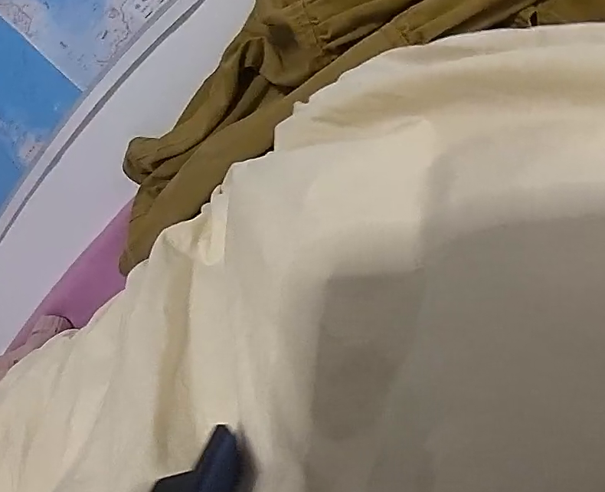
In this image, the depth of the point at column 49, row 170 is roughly 45.1 cm.
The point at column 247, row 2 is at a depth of 38.9 cm.
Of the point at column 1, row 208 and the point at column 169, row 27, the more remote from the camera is the point at column 1, row 208.
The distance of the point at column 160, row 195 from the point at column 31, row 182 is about 23.1 cm.
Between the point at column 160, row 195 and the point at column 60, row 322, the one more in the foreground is the point at column 160, row 195.
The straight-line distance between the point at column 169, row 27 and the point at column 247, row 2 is 7.2 cm.
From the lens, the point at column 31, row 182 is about 45.5 cm away.
